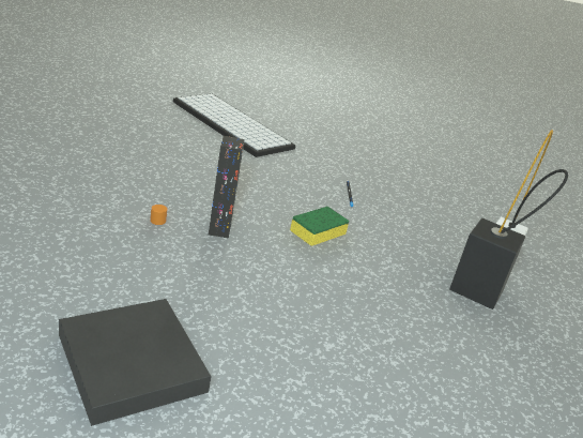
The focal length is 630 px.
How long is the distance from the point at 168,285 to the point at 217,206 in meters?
0.19

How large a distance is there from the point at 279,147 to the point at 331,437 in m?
0.87

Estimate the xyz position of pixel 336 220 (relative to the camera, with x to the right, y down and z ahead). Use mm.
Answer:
(89, 2, 1255)

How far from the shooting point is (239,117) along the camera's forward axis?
1672 mm

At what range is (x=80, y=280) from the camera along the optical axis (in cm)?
101.1

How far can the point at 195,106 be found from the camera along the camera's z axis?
5.514 ft

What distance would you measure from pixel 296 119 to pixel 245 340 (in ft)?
3.12

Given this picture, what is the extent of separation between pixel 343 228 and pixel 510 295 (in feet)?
1.13

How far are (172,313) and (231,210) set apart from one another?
11.01 inches

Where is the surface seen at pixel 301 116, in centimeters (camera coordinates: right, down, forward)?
(2.8, -29.5, 181.1)

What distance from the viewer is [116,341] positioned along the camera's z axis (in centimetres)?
86.5

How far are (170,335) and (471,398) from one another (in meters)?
0.45

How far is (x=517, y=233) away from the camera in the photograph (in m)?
1.14

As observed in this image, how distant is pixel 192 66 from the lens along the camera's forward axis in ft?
6.60

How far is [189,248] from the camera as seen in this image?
3.731 feet

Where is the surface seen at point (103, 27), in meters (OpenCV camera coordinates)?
(-0.653, -0.665, 2.204)

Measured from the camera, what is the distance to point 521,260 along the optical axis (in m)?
1.31

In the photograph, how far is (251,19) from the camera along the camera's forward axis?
8.874 ft
